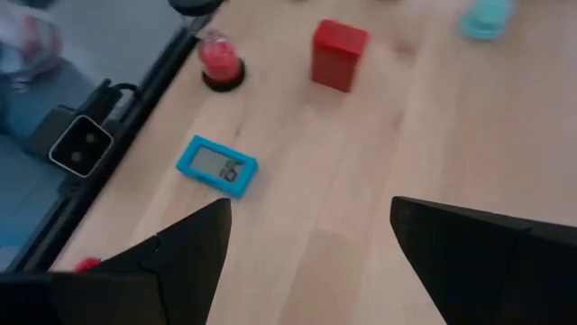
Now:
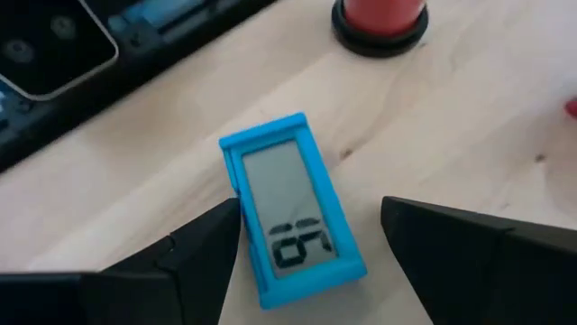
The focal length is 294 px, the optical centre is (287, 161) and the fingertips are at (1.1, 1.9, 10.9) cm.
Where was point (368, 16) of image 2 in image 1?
[219, 75]
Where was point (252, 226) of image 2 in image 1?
[210, 178]
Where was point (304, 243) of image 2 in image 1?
[233, 169]
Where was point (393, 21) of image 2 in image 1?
[229, 71]
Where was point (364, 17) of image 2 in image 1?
[218, 76]
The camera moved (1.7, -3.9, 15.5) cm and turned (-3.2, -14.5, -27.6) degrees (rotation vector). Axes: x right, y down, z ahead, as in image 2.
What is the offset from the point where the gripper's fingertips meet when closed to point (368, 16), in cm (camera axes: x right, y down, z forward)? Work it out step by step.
Same point in image 1: (219, 75)
Lens distortion: small
Corrected for the turn = (219, 75) rotated by (3.2, 14.5, 27.6) degrees = (343, 54)
Parallax in y = 54 - 16 = 38 px
Pixels from centre = 54 - 161 = -107 px
Depth = (focal length · move down - pixels from centre · move ahead) / parallax = (294 · (-3.9) - (-107) · 15.5) / 38 = (-1146.6 - (-1658.5)) / 38 = 511.9 / 38 = 13.5 cm
Right of the camera = (x - centre x) · depth / focal length = (368 - 287) · 13.5 / 294 = 3.7 cm
Down from the camera = (y - centre y) · depth / focal length = (16 - 161) · 13.5 / 294 = -6.7 cm
Offset = (right, down, depth) - fingertips = (3.7, -6.7, 13.5) - (1.1, 1.9, 10.9) = (2.6, -8.6, 2.6) cm
If I closed now, would that point be between the fingertips? no
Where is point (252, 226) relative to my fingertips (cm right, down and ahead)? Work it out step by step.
Same point in image 1: (210, 178)
Lens distortion: small
Corrected for the turn = (210, 178) rotated by (3.2, 14.5, 27.6) degrees = (288, 143)
Parallax in y = 143 - 226 = -83 px
Pixels from centre = 143 - 161 = -18 px
Depth = (focal length · move down - pixels from centre · move ahead) / parallax = (294 · (-3.9) - (-18) · 15.5) / (-83) = (-1146.6 - (-279)) / (-83) = -867.6 / (-83) = 10.5 cm
Right of the camera = (x - centre x) · depth / focal length = (252 - 287) · 10.5 / 294 = -1.2 cm
Down from the camera = (y - centre y) · depth / focal length = (226 - 161) · 10.5 / 294 = 2.3 cm
Offset = (right, down, depth) - fingertips = (-1.2, 2.3, 10.5) - (1.1, 1.9, 10.9) = (-2.3, 0.4, -0.4) cm
If I closed now, would that point be between the fingertips? maybe
